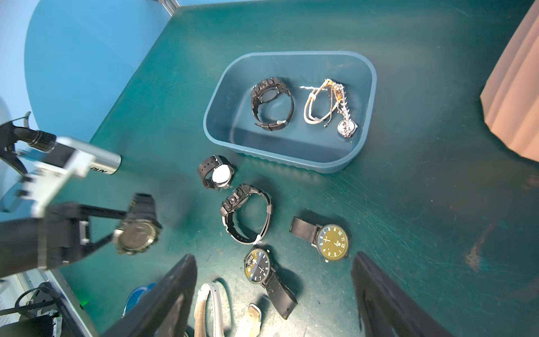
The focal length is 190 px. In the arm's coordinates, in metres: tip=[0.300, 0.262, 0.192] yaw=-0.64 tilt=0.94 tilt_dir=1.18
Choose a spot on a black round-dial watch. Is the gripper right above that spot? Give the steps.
Black round-dial watch: pixel (328, 238)
Where the gripper would land: (312, 261)
Error right in the picture ≈ 0.024 m
Error up in the picture ≈ 0.025 m
Picture right, in the arm's axes = (cos(yaw), sin(yaw)) = (cos(-0.64), sin(-0.64)) = (0.802, -0.597)
Picture up, in the arm's axes = (-sin(yaw), cos(yaw)) = (0.597, 0.802)
Move = error right * picture right + error up * picture up = 0.024 * (0.802, -0.597) + 0.025 * (0.597, 0.802) = (0.034, 0.006) m
Goal = tip + move = (0.300, 0.262) + (0.034, 0.006) = (0.334, 0.268) m
Length of the move = sqrt(0.034^2 + 0.006^2) = 0.035 m
Lined up (within 0.02 m)? 0.035 >= 0.02, so no
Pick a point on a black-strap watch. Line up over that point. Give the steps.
Black-strap watch: pixel (270, 88)
Where the gripper would land: (312, 261)
Error right in the picture ≈ -0.043 m
Error up in the picture ≈ 0.242 m
Picture right, in the arm's axes = (cos(yaw), sin(yaw)) = (cos(-0.64), sin(-0.64)) = (0.802, -0.597)
Picture up, in the arm's axes = (-sin(yaw), cos(yaw)) = (0.597, 0.802)
Move = error right * picture right + error up * picture up = -0.043 * (0.802, -0.597) + 0.242 * (0.597, 0.802) = (0.110, 0.220) m
Goal = tip + move = (0.300, 0.262) + (0.110, 0.220) = (0.410, 0.482) m
Length of the move = sqrt(0.110^2 + 0.220^2) = 0.246 m
Lined up already (within 0.02 m)? 0.246 >= 0.02, so no
